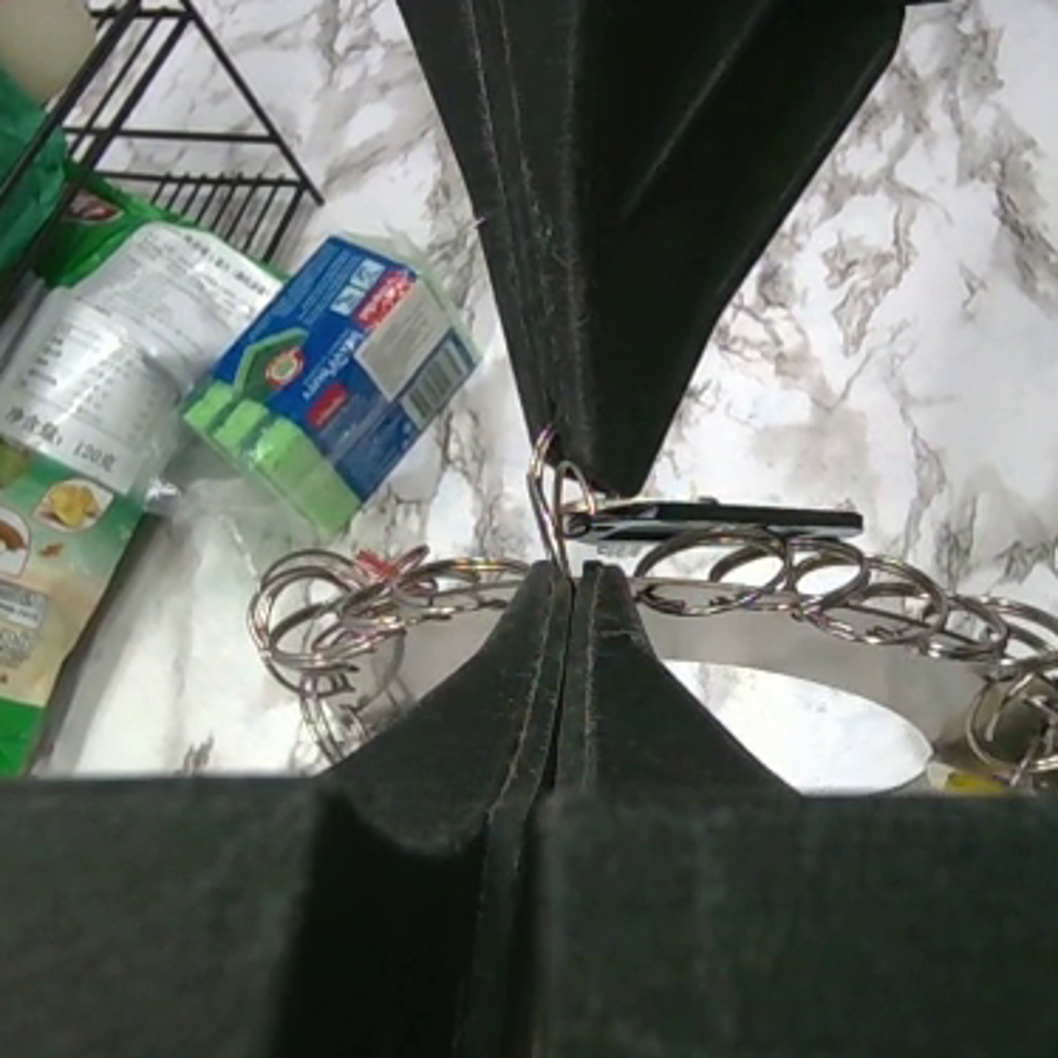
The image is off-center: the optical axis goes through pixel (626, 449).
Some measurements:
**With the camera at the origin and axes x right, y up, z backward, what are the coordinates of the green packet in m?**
(-0.259, -0.021, -0.470)

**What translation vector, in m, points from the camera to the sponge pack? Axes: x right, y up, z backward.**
(-0.128, 0.037, -0.492)

